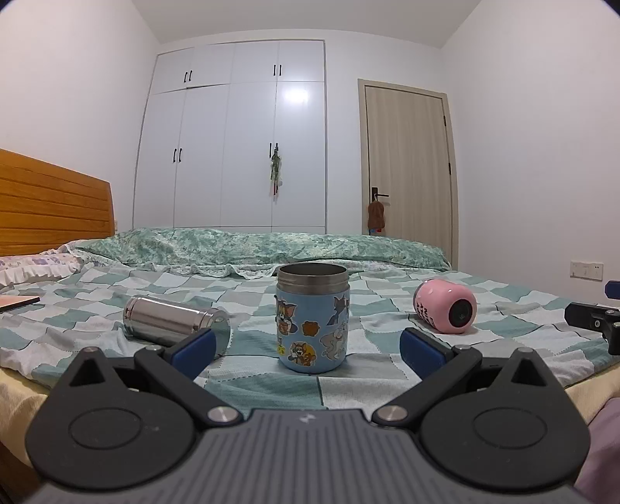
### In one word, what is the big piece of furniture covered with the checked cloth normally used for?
Sleeping

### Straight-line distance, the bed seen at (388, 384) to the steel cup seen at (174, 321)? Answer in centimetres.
25.0cm

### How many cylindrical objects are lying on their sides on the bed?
Two of them

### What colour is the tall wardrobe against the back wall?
The wardrobe is white.

